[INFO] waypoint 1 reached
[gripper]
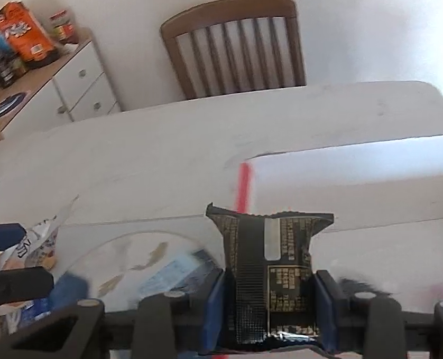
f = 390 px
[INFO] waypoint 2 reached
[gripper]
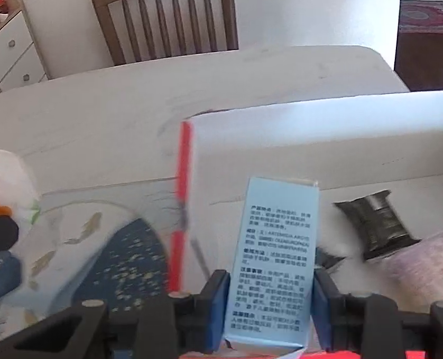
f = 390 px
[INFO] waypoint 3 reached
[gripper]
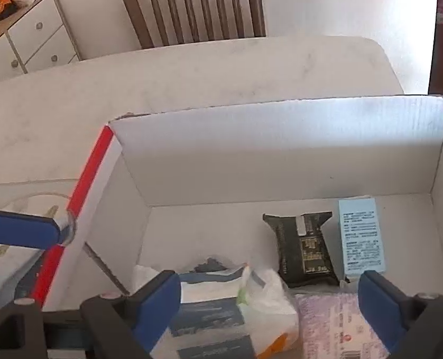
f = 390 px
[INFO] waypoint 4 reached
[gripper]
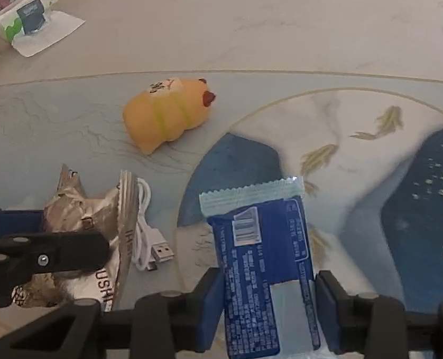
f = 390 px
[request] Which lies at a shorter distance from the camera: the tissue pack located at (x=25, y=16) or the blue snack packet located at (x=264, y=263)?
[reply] the blue snack packet
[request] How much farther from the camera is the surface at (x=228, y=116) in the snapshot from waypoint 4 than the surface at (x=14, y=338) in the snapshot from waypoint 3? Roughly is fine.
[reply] 27 cm
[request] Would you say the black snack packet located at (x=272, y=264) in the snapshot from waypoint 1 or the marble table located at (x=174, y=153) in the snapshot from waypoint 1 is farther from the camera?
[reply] the marble table
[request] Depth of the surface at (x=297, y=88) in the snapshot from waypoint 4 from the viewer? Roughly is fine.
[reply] approx. 35 cm
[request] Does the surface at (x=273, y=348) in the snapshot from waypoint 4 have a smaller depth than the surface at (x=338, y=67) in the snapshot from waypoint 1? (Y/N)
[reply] Y
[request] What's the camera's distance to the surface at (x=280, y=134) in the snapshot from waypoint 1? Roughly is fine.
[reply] approx. 58 cm
